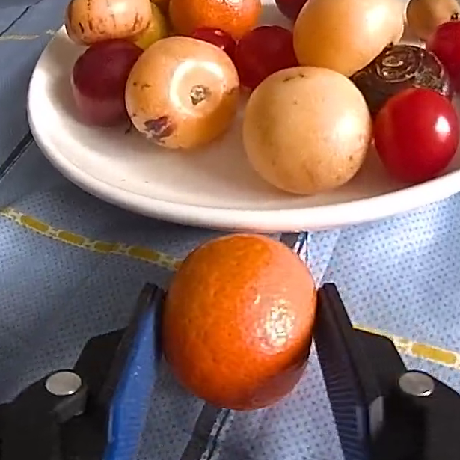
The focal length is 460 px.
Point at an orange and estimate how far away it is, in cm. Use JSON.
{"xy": [238, 313], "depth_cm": 10.2}
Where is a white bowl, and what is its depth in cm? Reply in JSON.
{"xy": [209, 185], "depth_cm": 17.4}
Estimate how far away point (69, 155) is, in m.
0.163
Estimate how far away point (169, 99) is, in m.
0.167
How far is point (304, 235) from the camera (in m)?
0.159
